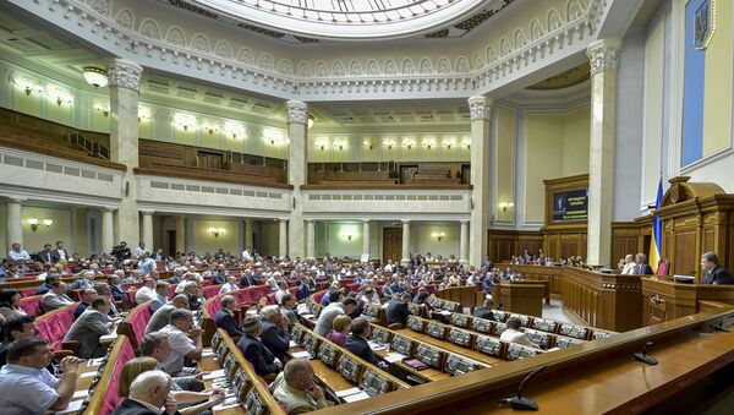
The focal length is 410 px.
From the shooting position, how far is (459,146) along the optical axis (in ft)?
76.9

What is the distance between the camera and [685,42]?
873cm

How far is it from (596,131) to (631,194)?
2044 millimetres

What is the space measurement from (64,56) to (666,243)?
18768mm

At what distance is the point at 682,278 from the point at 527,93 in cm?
1535

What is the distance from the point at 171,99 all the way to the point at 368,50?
31.8ft

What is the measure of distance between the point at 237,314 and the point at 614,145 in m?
11.2

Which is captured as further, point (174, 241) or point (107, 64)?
point (174, 241)

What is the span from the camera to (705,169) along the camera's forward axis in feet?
25.0

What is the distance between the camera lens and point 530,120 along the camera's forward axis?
61.9ft

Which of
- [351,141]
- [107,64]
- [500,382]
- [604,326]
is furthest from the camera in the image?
[351,141]

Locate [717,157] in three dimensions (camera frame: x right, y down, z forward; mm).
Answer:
(5972, -855, 7070)

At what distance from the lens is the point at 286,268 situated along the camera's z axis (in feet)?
46.5

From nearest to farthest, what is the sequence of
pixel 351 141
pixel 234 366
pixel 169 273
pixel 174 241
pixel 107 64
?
pixel 234 366, pixel 169 273, pixel 107 64, pixel 174 241, pixel 351 141

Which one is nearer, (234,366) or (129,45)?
(234,366)

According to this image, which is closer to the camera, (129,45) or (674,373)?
(674,373)

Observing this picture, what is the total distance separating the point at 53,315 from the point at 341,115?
1855 centimetres

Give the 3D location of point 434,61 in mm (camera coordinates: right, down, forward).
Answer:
(2953, -6331, 18047)

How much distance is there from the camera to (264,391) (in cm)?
251

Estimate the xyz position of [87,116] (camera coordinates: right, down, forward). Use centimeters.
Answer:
(-1169, -379, 1736)

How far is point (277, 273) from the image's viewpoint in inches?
412

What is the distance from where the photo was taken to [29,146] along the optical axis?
36.3ft

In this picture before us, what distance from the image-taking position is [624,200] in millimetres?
11914
